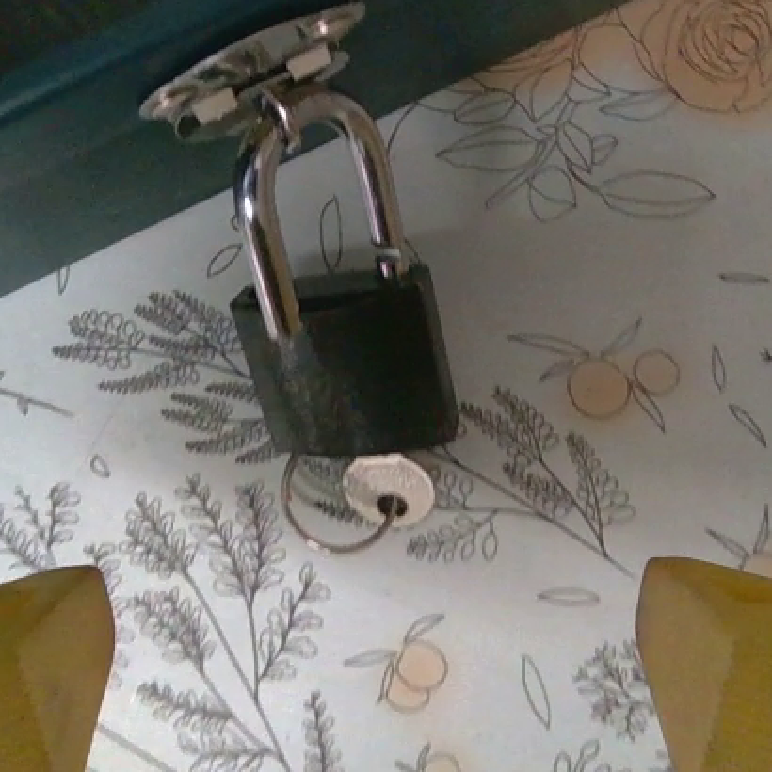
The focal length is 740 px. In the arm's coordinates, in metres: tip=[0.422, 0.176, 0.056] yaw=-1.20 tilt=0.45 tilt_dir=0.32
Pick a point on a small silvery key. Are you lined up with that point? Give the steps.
Small silvery key: pixel (381, 486)
Where the gripper would land: (368, 520)
Gap right in the image ~ 0.003 m
Gap up in the image ~ 0.007 m
Image right, in the arm's axes = (cos(yaw), sin(yaw)) = (cos(-1.20), sin(-1.20)) = (0.362, -0.932)
Image up, in the arm's axes = (-sin(yaw), cos(yaw)) = (0.932, 0.362)
Move = gap right * image right + gap up * image up = 0.003 * (0.362, -0.932) + 0.007 * (0.932, 0.362) = (0.008, 0.000) m
Goal = tip + move = (0.422, 0.176) + (0.008, 0.000) = (0.430, 0.176) m
Distance to move = sqrt(0.008**2 + 0.000**2) = 0.008 m
Lined up (within 0.02 m)? 0.008 < 0.02, so yes
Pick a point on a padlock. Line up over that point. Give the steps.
Padlock: pixel (345, 362)
Where the gripper would land: (368, 520)
Gap right in the image ~ -0.003 m
Gap up in the image ~ 0.030 m
Image right, in the arm's axes = (cos(yaw), sin(yaw)) = (cos(-1.20), sin(-1.20)) = (0.362, -0.932)
Image up, in the arm's axes = (-sin(yaw), cos(yaw)) = (0.932, 0.362)
Move = gap right * image right + gap up * image up = -0.003 * (0.362, -0.932) + 0.030 * (0.932, 0.362) = (0.027, 0.014) m
Goal = tip + move = (0.422, 0.176) + (0.027, 0.014) = (0.449, 0.190) m
Distance to move = sqrt(0.027**2 + 0.014**2) = 0.030 m
Lined up already (within 0.02 m)? 0.030 >= 0.02, so no
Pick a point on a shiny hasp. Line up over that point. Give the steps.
Shiny hasp: pixel (253, 55)
Where the gripper would land: (368, 520)
Gap right in the image ~ -0.011 m
Gap up in the image ~ 0.060 m
Image right, in the arm's axes = (cos(yaw), sin(yaw)) = (cos(-1.20), sin(-1.20)) = (0.362, -0.932)
Image up, in the arm's axes = (-sin(yaw), cos(yaw)) = (0.932, 0.362)
Move = gap right * image right + gap up * image up = -0.011 * (0.362, -0.932) + 0.060 * (0.932, 0.362) = (0.052, 0.032) m
Goal = tip + move = (0.422, 0.176) + (0.052, 0.032) = (0.474, 0.208) m
Distance to move = sqrt(0.052**2 + 0.032**2) = 0.061 m
Lined up already (within 0.02 m)? 0.061 >= 0.02, so no
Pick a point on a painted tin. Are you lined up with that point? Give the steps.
Painted tin: pixel (42, 151)
Where the gripper would land: (368, 520)
Gap right in the image ~ -0.030 m
Gap up in the image ~ 0.052 m
Image right, in the arm's axes = (cos(yaw), sin(yaw)) = (cos(-1.20), sin(-1.20)) = (0.362, -0.932)
Image up, in the arm's axes = (-sin(yaw), cos(yaw)) = (0.932, 0.362)
Move = gap right * image right + gap up * image up = -0.030 * (0.362, -0.932) + 0.052 * (0.932, 0.362) = (0.038, 0.047) m
Goal = tip + move = (0.422, 0.176) + (0.038, 0.047) = (0.460, 0.223) m
Distance to move = sqrt(0.038**2 + 0.047**2) = 0.060 m
Lined up (within 0.02 m)? 0.060 >= 0.02, so no
